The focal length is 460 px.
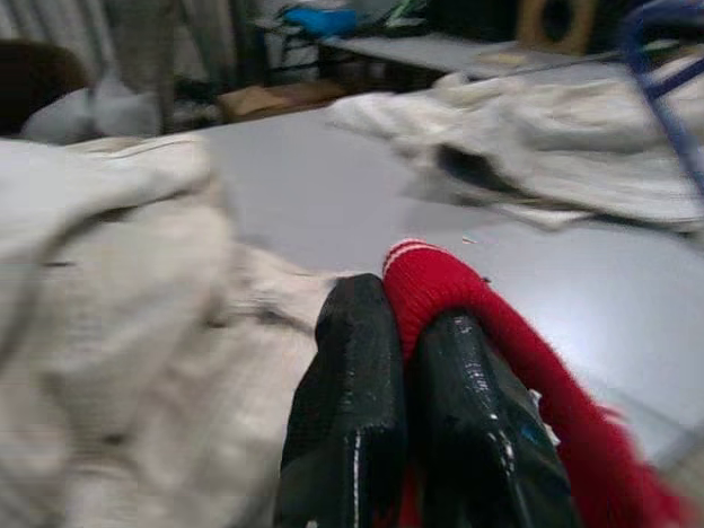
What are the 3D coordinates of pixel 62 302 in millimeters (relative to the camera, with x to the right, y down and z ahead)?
(-113, 15, 180)

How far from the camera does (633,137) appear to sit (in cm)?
44.5

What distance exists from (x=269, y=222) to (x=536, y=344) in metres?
0.382

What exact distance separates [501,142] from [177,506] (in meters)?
0.391

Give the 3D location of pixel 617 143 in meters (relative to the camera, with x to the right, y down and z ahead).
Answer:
(0.264, -0.119, 0.448)

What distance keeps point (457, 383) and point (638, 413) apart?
23.8 cm

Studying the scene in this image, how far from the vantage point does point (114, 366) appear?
18.5 centimetres

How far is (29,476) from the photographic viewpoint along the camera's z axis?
16.1cm

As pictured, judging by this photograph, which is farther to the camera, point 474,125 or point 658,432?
point 474,125

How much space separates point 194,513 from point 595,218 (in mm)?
400

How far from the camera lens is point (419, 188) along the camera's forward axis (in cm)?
49.0

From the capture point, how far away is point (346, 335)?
6.9 centimetres

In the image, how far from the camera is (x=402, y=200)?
46.9 cm

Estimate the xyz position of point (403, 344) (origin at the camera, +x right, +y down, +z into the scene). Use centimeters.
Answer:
(0.8, 1.3, 7.2)

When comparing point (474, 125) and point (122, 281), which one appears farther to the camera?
point (474, 125)

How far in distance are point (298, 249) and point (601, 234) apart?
0.873 ft

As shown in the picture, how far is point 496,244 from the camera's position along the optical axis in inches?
15.42

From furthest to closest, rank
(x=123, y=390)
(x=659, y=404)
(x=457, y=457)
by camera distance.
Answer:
(x=659, y=404) > (x=123, y=390) > (x=457, y=457)

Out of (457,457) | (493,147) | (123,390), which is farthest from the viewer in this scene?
(493,147)

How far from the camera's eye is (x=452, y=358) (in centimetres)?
6.5

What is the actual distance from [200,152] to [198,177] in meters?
0.039

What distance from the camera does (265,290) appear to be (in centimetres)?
27.2

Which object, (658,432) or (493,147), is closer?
(658,432)
